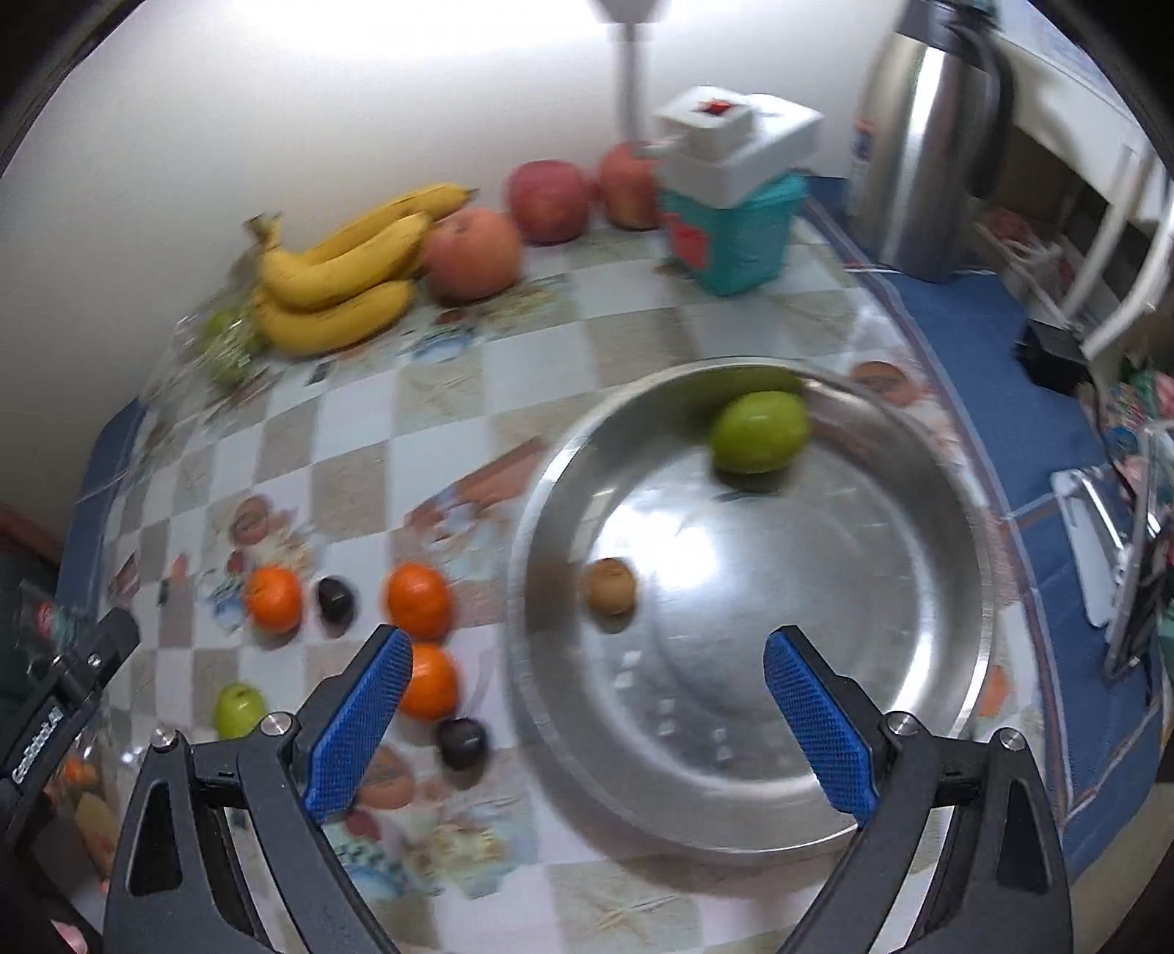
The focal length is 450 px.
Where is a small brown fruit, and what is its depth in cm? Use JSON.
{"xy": [610, 585], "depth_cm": 18.8}
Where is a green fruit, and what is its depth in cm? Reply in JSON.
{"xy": [760, 431], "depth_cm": 19.7}
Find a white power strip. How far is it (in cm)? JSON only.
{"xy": [761, 141], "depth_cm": 16.8}
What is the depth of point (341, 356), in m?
0.308
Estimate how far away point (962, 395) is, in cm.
21.8
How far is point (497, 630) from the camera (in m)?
0.209
